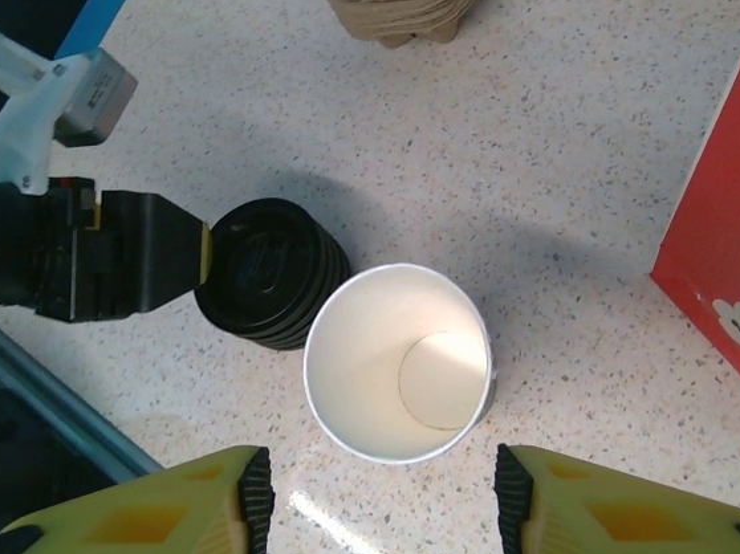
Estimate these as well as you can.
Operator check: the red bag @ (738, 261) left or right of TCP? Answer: Right.
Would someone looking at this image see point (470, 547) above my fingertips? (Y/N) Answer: N.
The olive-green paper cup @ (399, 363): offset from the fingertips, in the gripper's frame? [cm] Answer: 1.4 centimeters to the right, 12.5 centimeters down and 20.8 centimeters forward.
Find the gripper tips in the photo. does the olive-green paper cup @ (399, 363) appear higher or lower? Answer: Higher.
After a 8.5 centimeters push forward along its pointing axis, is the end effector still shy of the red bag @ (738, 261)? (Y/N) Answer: Y.
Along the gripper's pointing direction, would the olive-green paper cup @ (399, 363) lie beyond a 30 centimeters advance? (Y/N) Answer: N.
